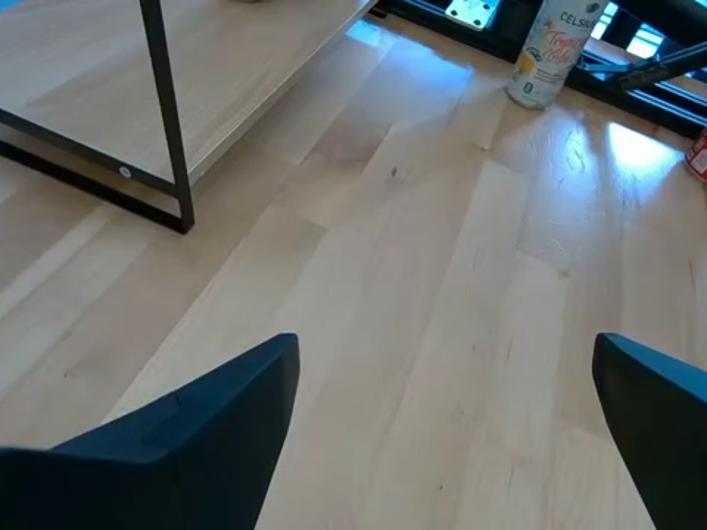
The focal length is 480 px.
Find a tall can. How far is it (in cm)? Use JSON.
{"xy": [551, 41], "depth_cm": 46.7}
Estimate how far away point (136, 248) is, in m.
0.303
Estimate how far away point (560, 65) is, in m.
0.482
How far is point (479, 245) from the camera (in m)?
0.378
